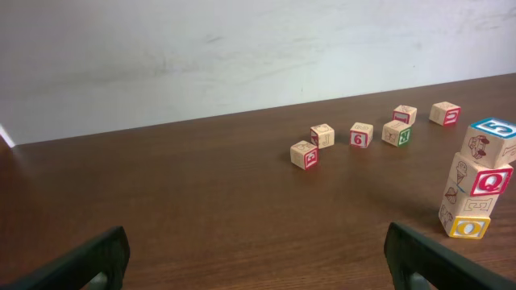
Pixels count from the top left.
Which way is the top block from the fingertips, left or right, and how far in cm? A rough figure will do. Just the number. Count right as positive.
20
